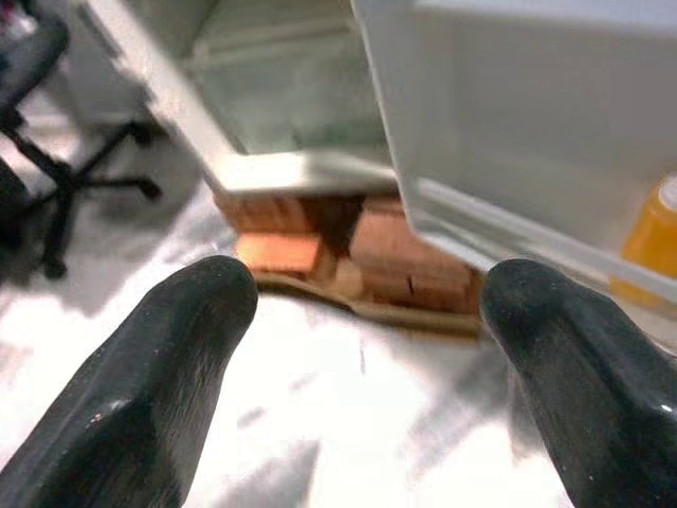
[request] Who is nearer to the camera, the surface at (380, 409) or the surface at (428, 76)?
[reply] the surface at (428, 76)
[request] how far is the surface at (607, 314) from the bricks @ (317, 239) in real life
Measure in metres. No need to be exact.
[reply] roughly 0.90 m
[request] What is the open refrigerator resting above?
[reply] Reddish-brown brick-like blocks
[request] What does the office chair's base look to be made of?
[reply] It looks like black plastic, though it is blurry.
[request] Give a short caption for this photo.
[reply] Gripper facing an open white appliance
